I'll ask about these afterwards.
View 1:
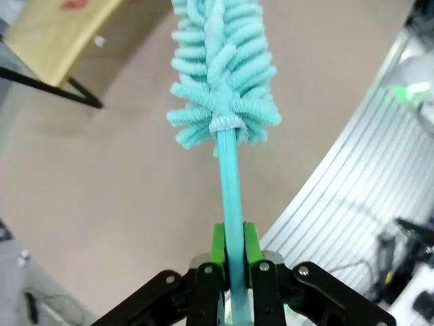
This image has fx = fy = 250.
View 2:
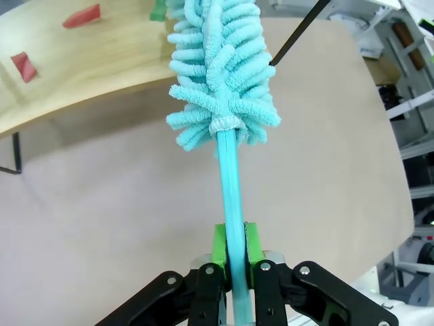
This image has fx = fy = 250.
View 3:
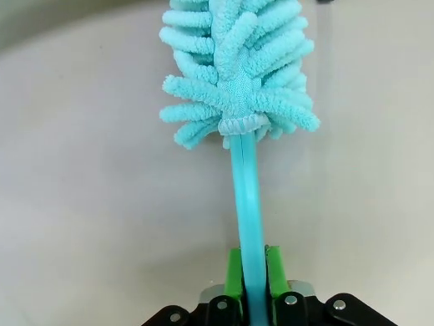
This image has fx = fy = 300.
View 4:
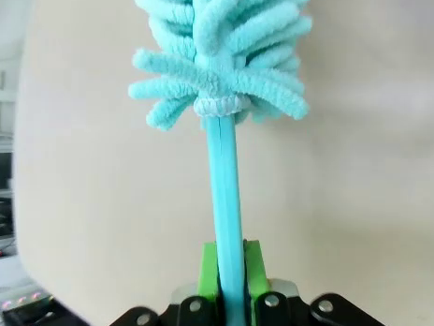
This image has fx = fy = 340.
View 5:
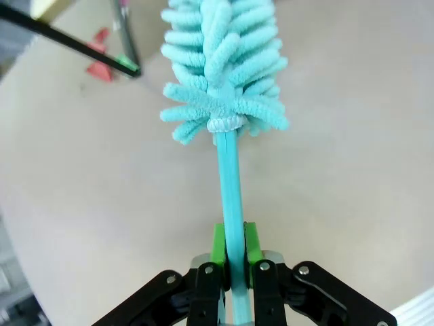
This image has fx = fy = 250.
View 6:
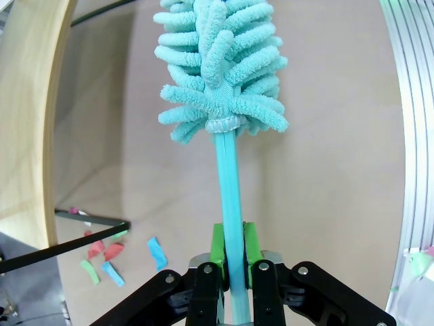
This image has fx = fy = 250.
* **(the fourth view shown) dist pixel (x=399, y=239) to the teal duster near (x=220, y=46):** 185 mm
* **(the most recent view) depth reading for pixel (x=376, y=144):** 274 mm
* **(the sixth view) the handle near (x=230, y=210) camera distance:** 113 mm
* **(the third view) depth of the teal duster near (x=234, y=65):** 100 mm
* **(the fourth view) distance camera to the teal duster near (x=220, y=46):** 101 mm
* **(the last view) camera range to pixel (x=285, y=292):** 95 mm
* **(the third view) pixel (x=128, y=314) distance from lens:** 200 mm
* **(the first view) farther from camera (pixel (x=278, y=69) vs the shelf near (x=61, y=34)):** pixel (x=278, y=69)
